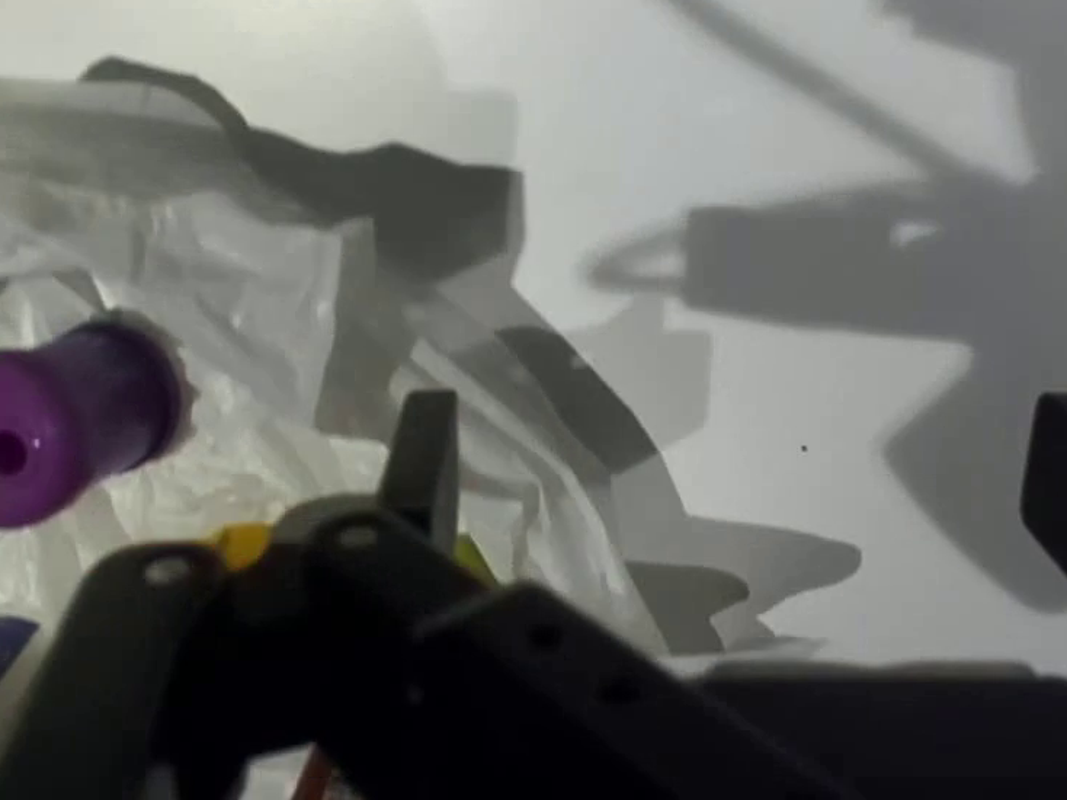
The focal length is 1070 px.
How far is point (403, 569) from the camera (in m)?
0.109
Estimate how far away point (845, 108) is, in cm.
28.8
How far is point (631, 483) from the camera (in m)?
0.332
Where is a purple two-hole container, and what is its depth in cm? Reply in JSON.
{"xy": [47, 416], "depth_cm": 26.8}
